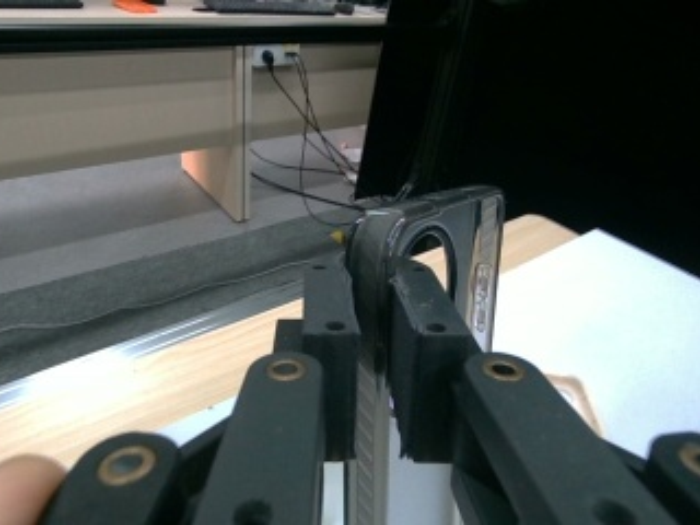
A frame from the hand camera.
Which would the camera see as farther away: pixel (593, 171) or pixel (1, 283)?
Pixel (1, 283)
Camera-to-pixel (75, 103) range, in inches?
50.9 in
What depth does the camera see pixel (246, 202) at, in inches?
71.2 in
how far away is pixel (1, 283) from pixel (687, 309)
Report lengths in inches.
67.3 in
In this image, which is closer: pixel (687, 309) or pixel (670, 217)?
Pixel (687, 309)
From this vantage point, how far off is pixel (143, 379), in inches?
16.1 in
